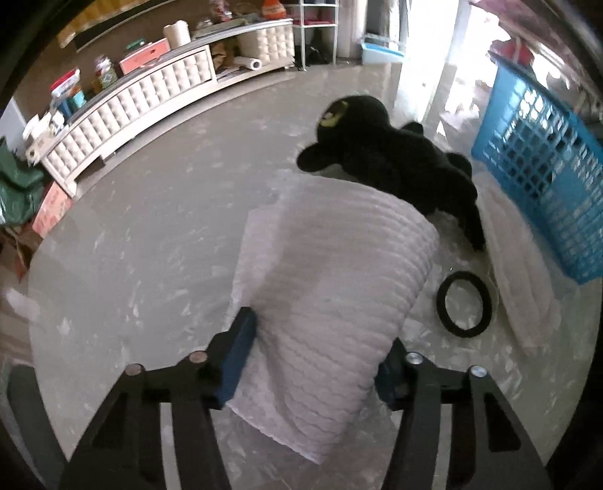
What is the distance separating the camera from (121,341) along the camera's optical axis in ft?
0.399

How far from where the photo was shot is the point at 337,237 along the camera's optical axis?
10.4cm

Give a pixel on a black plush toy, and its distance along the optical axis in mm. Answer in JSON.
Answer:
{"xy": [392, 154], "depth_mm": 133}

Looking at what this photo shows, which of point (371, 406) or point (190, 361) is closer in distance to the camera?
point (190, 361)

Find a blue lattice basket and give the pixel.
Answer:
(543, 176)

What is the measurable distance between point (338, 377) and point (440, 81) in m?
0.554

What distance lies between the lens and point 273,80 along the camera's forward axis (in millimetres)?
1132

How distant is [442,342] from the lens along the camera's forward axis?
4.82 inches

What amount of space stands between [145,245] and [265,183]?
11.4 centimetres

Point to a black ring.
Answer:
(465, 303)

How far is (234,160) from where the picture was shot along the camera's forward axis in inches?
7.74

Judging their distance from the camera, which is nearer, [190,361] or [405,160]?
[190,361]

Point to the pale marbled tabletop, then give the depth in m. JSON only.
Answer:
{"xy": [150, 234], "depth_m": 0.162}

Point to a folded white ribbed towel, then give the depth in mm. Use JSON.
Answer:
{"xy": [339, 279], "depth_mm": 95}

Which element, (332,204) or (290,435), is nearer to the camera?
(290,435)

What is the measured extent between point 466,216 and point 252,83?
1466 mm

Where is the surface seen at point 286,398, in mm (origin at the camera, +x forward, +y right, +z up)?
(84, -7, -62)

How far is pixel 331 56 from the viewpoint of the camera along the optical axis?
4.029ft

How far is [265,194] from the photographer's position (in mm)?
176

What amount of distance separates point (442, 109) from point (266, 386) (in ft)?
1.316

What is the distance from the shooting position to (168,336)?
12.6 cm

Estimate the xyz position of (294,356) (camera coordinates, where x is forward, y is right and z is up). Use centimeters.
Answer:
(8.9, -0.4, -4.3)
